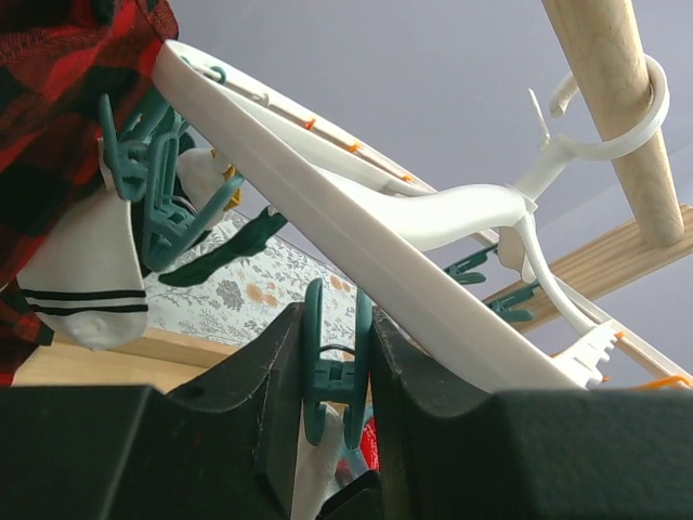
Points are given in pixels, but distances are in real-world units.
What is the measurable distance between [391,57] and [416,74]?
5.6 centimetres

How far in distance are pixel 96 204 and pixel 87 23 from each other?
4.78 inches

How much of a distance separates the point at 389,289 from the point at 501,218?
142 mm

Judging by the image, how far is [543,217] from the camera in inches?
40.37

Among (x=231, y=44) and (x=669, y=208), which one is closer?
(x=669, y=208)

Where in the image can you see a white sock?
[315,477]

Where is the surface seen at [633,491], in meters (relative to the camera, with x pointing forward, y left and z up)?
(0.029, -0.020, -0.016)

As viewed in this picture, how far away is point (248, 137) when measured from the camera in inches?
5.38

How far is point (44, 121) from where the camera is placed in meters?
0.176

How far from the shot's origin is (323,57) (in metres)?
0.701

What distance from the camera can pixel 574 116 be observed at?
0.814 meters

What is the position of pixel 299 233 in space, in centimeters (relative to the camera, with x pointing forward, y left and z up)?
(103.3, 9.4, 7.4)

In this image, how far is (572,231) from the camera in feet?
3.248

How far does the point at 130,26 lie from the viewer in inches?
7.78

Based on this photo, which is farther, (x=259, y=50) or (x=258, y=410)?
(x=259, y=50)

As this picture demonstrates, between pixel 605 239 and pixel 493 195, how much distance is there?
0.226 metres

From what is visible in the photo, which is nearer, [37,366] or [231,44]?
[37,366]

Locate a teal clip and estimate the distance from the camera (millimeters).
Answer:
(330,374), 130 millimeters

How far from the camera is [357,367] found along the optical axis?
4.96 inches
